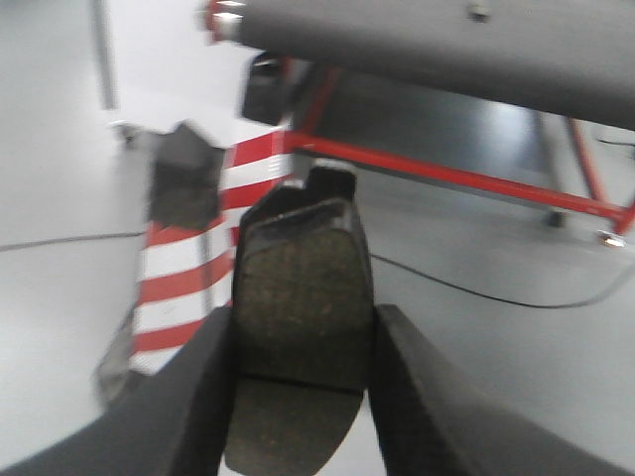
(1) For this image, determine the depth of the point at (257, 132). In centimeters, please. Tell me briefly.
Solution: Around 123 centimetres.
(2) Is the point at (283, 116) less than 200 centimetres out from the lens?
Solution: Yes
(3) So how far is the point at (189, 460) from the point at (603, 275)? In centimeters, please. Tell me briefly.
Solution: Close to 182 centimetres.
(4) Which has more distance from the camera: the point at (126, 181) or the point at (548, 366)? Tell me briefly.
Solution: The point at (126, 181), by depth.
(5) Report the depth value at the point at (603, 275). In centimeters, please. Tell me briefly.
Solution: Roughly 160 centimetres.
(6) What's the z-distance of the point at (459, 57) from the camera? In centimeters, please. Tell me briefly.
Solution: Close to 94 centimetres.
